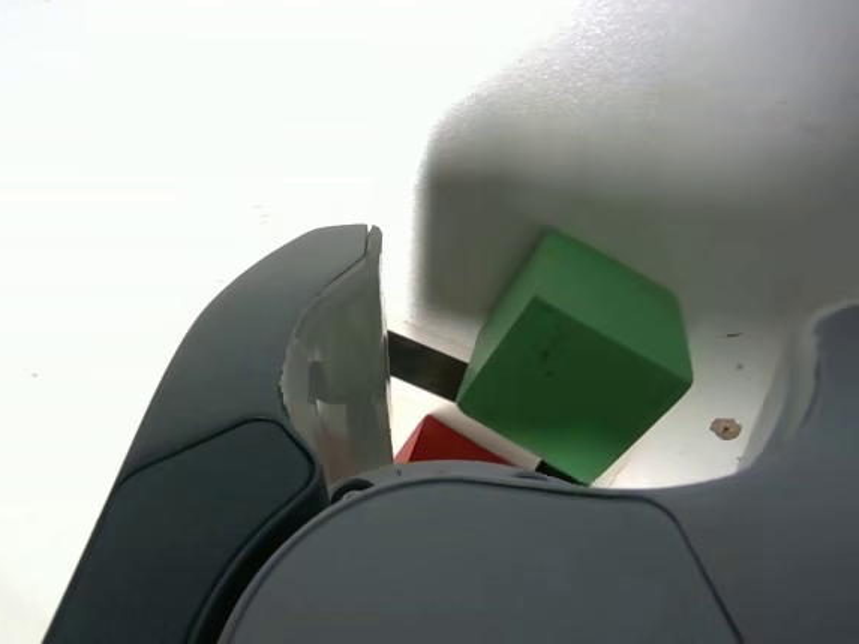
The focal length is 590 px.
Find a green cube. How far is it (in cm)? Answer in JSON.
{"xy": [580, 358], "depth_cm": 13.0}
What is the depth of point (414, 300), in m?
0.186
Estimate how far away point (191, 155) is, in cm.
18.7
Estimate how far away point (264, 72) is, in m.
0.165
